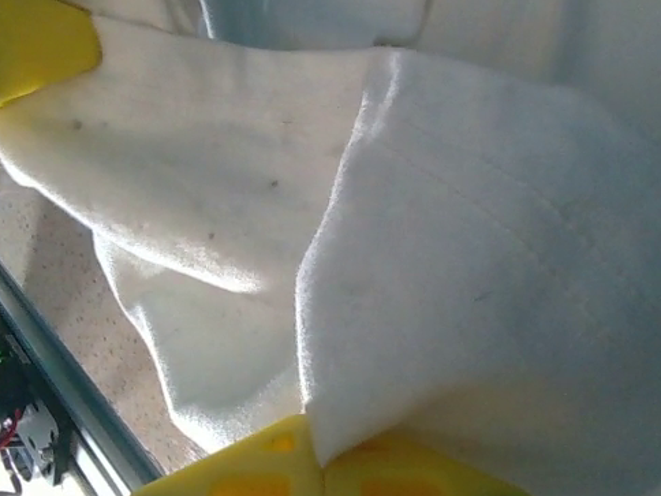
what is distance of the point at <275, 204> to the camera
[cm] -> 16.1 cm.
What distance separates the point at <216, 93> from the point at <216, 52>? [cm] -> 1.2 cm.
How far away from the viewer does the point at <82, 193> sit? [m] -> 0.161 m.
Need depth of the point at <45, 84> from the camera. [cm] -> 14.8 cm.
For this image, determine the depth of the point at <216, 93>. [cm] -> 16.1 cm.
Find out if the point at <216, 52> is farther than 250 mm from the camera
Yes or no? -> No.
